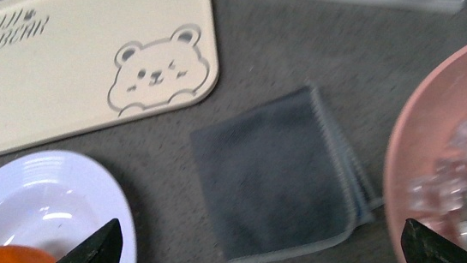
**How much does the wrist need to advance for the fingertips to be even with the pink bowl located at (460, 91)?**
The pink bowl located at (460, 91): 10.4 centimetres.

**distance left right from fingers to the pink bowl located at (460, 91)?**
12.1 centimetres right, approximately.

**In the tool frame, where vertically is the pink bowl located at (460, 91) compared with the gripper's line of pointing?**
A correction of 0.5 centimetres up.

